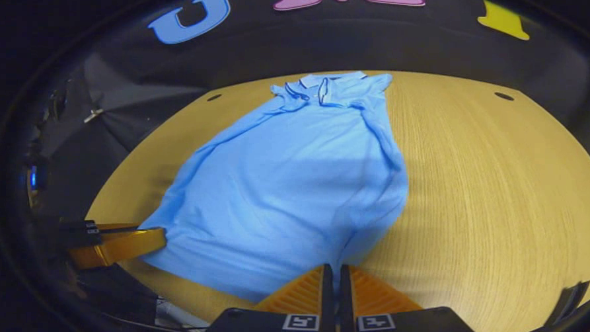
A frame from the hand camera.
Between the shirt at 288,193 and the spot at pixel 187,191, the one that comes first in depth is the shirt at 288,193.
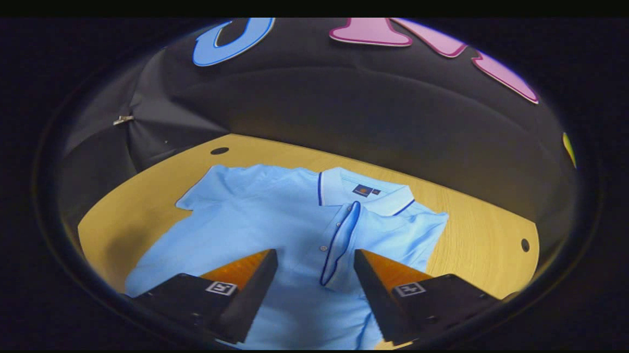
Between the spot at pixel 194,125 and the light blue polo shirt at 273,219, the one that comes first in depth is the light blue polo shirt at 273,219.
